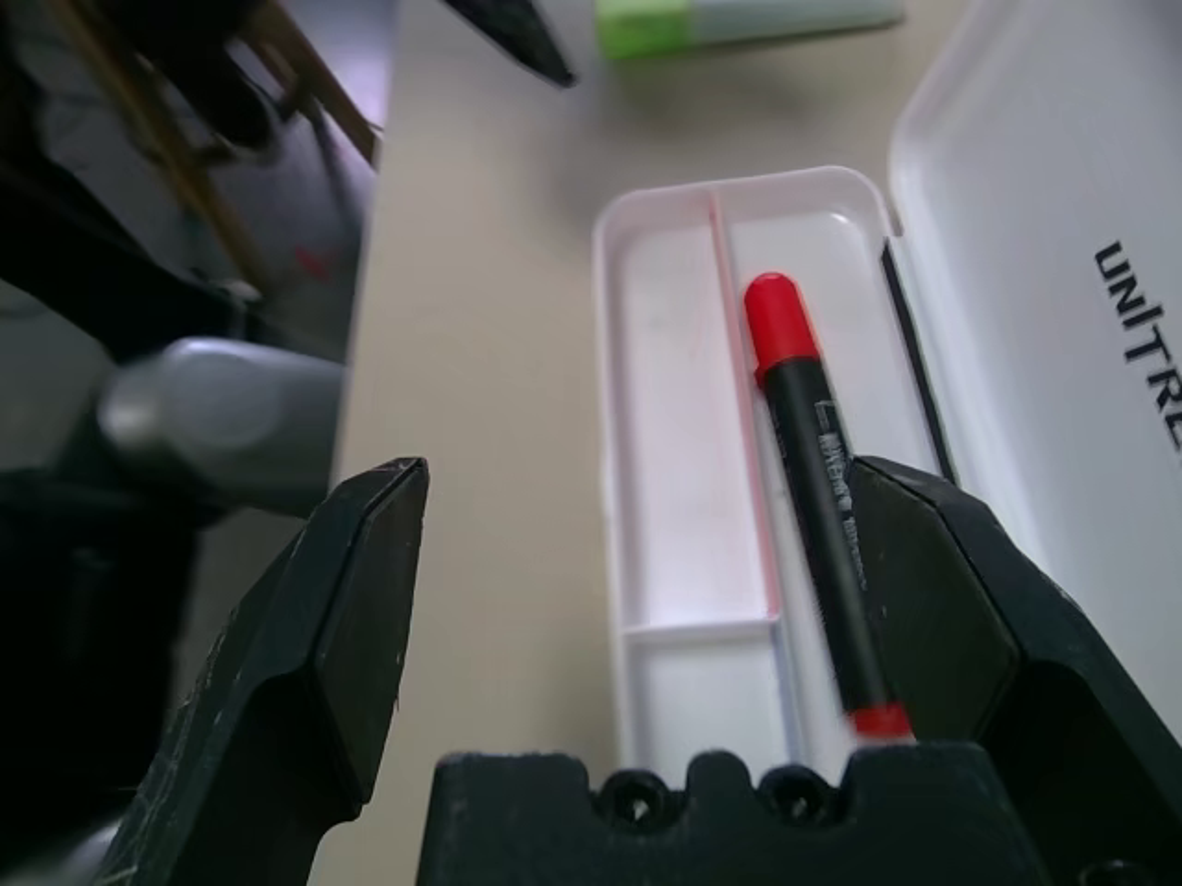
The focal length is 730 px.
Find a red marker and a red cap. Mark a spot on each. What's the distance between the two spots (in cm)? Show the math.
Red marker: at (789, 373), depth: about 18.9 cm
Red cap: at (782, 333), depth: about 19.6 cm
Difference across the image: about 1.2 cm
Depth difference = 19.6 - 18.9 = 0.7 cm
Total distance = sqrt(difference across the image^2 + depth difference^2) = sqrt(1.2^2 + 0.7^2) = 1.4 cm
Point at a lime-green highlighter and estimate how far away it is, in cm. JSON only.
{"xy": [662, 37], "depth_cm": 26.5}
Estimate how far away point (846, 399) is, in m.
0.20
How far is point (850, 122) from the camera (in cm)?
24.1
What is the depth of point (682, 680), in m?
0.17
